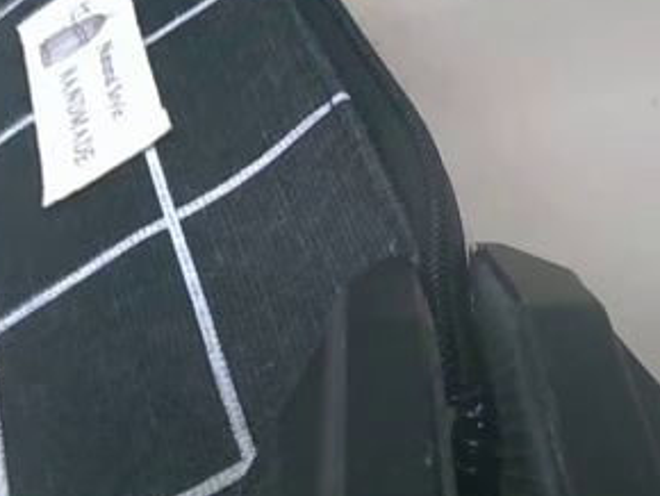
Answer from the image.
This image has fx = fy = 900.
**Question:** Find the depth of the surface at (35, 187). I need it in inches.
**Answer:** Its depth is about 5.9in.

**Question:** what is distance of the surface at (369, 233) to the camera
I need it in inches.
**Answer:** Close to 4.3in.

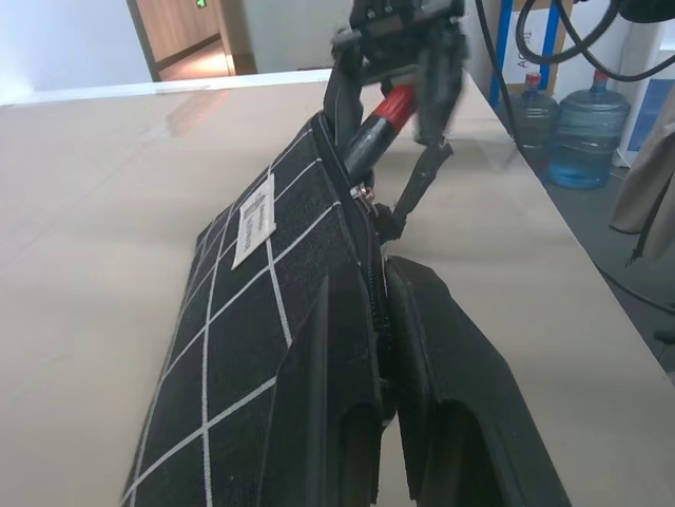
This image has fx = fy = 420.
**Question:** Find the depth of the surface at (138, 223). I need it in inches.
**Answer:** Its depth is about 12.9in.

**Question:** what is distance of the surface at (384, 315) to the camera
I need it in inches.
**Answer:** Close to 3.3in.

